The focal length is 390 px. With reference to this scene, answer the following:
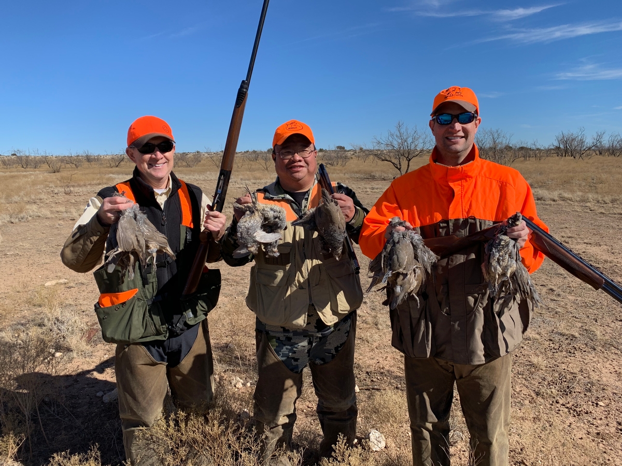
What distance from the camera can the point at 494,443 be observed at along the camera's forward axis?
8.59 ft

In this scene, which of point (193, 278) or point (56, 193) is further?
point (56, 193)

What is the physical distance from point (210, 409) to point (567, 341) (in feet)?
15.9

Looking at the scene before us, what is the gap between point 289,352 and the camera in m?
2.97

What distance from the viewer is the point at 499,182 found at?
2.53 m

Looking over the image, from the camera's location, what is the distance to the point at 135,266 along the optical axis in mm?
2727

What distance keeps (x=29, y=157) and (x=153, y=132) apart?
8255 cm

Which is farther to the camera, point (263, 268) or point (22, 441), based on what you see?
point (22, 441)

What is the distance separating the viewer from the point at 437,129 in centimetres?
264

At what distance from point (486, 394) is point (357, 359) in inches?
108

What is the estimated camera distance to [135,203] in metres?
2.67

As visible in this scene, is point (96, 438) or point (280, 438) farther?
point (96, 438)

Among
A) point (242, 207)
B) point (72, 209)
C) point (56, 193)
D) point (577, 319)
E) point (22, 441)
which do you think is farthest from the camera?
point (56, 193)

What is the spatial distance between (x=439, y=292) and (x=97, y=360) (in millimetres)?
4717

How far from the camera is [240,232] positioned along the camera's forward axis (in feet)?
8.73

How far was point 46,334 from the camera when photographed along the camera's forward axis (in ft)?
17.6

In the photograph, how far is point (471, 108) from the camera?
2568 millimetres

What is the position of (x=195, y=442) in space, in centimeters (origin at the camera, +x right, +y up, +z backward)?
(-90, -163, -304)

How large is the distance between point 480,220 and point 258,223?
1450 mm

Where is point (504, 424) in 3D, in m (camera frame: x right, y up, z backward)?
(1.32, -1.32, -2.68)

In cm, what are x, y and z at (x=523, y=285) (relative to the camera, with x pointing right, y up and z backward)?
(127, -31, -234)

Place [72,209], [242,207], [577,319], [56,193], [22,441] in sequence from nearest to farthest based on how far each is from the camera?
1. [242,207]
2. [22,441]
3. [577,319]
4. [72,209]
5. [56,193]

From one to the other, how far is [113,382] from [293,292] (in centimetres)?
327
